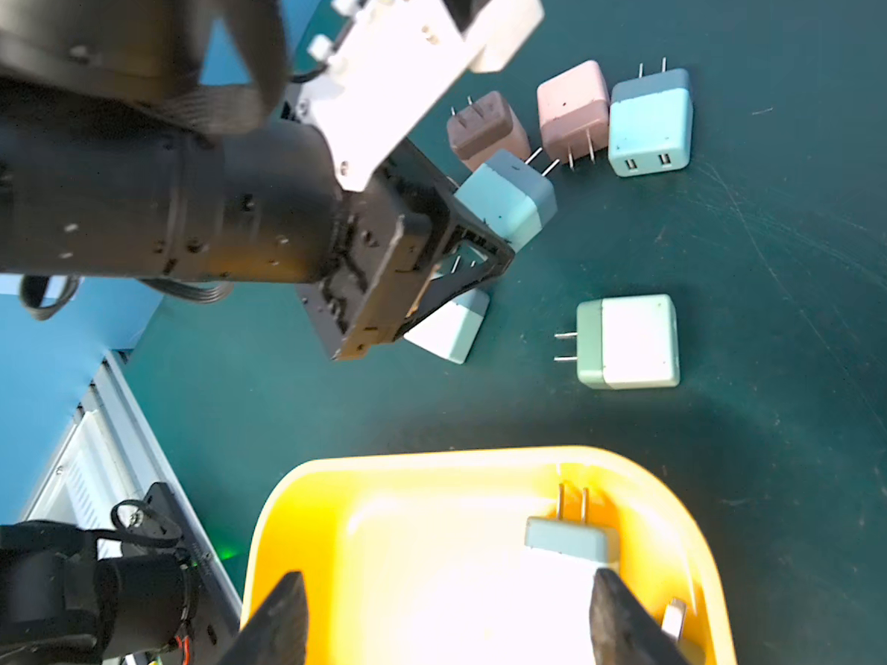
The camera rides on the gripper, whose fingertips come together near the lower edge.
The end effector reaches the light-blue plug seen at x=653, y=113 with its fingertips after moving 12 cm right, 6 cm up and 24 cm forward.
